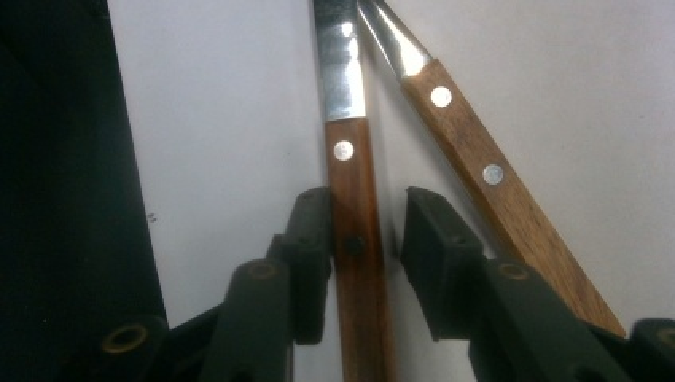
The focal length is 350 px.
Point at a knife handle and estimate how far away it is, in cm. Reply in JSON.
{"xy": [527, 236], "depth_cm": 9.9}
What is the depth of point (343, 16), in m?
0.107
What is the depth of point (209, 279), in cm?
11.1
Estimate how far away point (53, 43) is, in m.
0.117
